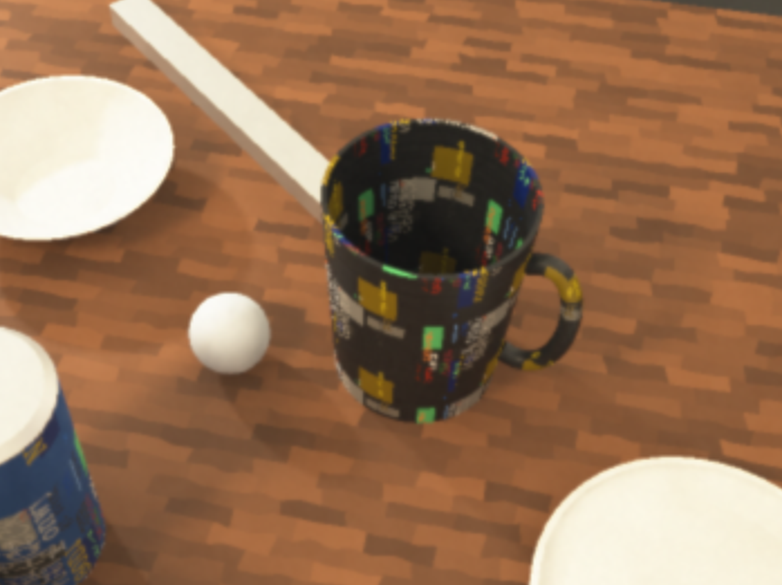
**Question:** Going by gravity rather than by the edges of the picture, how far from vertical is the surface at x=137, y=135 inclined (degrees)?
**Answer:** approx. 50°

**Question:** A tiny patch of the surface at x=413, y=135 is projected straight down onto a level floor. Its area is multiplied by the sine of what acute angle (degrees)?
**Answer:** approx. 4°

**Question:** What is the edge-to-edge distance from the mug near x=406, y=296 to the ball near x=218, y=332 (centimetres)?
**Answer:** approx. 3.1cm

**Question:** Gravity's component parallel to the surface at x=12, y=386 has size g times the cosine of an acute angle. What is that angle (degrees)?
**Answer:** approx. 90°

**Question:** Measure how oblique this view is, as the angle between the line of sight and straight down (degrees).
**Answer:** approx. 39°

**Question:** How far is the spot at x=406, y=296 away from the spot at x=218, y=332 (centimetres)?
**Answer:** approx. 11.3cm

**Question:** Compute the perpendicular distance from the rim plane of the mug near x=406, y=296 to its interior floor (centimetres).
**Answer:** approx. 11.5cm

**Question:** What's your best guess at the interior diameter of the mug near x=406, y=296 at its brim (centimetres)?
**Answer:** approx. 9.1cm

